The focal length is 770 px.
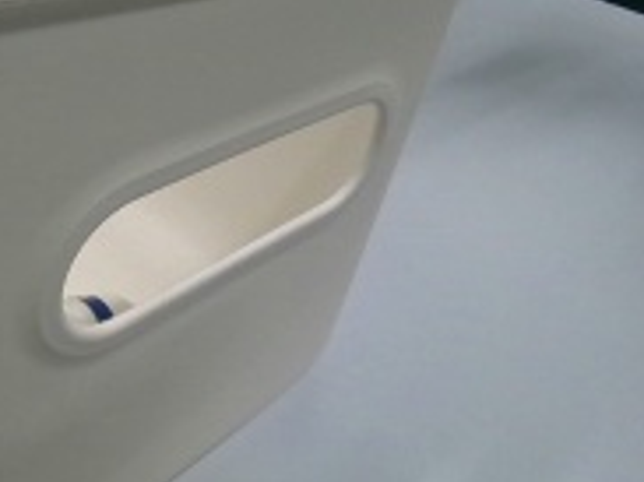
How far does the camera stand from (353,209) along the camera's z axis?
19.6 cm

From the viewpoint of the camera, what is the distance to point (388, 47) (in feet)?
0.525

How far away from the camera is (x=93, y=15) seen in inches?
3.64

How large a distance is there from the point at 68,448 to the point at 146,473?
44 mm

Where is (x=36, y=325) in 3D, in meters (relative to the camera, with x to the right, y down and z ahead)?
(-0.046, 0.014, 0.118)

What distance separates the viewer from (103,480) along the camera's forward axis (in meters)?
0.170

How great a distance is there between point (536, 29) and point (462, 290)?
325mm

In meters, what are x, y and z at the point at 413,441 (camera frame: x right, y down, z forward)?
(0.027, 0.062, 0.240)

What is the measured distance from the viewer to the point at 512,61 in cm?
51.2

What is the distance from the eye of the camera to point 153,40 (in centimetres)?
10.2

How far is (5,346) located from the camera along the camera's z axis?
0.114 metres

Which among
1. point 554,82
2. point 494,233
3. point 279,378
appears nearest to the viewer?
point 279,378

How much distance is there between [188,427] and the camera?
0.193 metres

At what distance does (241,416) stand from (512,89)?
0.323 metres

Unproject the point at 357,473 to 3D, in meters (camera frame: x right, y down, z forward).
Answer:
(0.009, 0.068, 0.225)

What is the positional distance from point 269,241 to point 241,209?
108 mm

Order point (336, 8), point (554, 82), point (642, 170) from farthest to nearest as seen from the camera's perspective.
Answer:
point (554, 82), point (642, 170), point (336, 8)

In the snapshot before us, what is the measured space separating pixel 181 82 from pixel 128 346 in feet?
0.185

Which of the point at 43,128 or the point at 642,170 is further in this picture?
the point at 642,170

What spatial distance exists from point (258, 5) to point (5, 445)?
8.7 cm

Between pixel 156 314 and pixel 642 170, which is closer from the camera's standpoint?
pixel 156 314

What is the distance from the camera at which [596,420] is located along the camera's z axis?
267 millimetres

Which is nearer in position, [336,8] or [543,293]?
[336,8]
